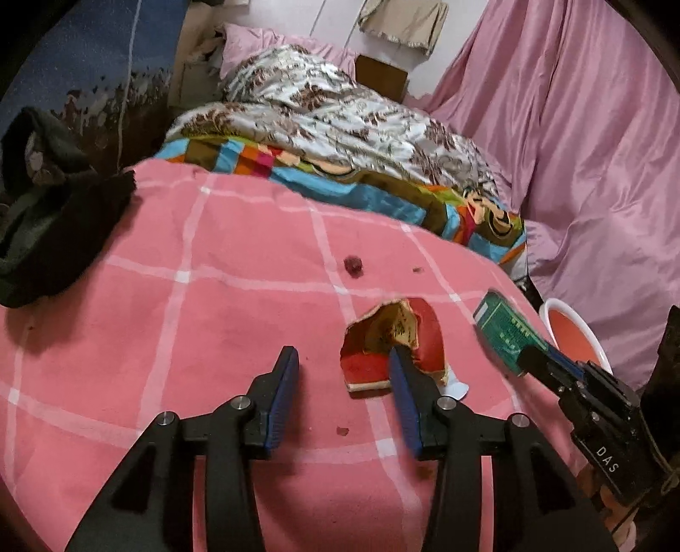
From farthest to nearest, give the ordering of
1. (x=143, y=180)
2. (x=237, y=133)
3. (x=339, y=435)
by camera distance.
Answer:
(x=237, y=133), (x=143, y=180), (x=339, y=435)

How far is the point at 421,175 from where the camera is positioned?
2.383 feet

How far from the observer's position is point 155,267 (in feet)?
0.439

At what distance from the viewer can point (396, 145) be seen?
29.69 inches

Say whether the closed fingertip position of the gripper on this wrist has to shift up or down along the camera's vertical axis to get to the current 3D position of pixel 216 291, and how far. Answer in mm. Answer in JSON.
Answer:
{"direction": "up", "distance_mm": 31}

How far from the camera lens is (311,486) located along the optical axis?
85 millimetres

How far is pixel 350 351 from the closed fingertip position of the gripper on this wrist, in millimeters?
6

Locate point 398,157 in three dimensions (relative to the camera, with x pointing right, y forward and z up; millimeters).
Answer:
(179, 731, 402)

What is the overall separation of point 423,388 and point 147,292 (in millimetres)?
150

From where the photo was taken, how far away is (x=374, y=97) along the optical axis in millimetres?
995

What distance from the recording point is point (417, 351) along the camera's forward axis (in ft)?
0.382

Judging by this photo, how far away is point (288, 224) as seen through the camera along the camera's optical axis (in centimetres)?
21.1

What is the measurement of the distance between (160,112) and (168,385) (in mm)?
1651

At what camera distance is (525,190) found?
3.126 ft

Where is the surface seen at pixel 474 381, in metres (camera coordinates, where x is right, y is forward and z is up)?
(0.089, 0.150, -0.064)

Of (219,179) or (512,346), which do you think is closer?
(512,346)

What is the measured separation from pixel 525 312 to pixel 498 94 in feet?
5.222

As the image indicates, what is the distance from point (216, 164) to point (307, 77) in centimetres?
79.1

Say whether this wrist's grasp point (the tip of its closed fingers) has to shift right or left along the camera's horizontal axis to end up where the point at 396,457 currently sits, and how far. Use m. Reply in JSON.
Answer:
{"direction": "right", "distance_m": 0.027}

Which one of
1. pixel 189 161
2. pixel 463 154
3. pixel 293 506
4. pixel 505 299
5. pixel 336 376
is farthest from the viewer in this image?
pixel 463 154

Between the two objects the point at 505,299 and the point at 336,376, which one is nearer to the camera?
the point at 336,376

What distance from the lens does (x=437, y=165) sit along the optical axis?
0.848m

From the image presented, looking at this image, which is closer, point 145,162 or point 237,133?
point 145,162

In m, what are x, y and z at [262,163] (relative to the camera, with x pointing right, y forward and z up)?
(-0.167, 0.489, 0.259)

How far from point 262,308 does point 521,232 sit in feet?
2.950

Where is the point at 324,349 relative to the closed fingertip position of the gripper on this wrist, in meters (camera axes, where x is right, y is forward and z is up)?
(-0.009, 0.009, 0.000)

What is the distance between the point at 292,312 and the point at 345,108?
42.18 inches
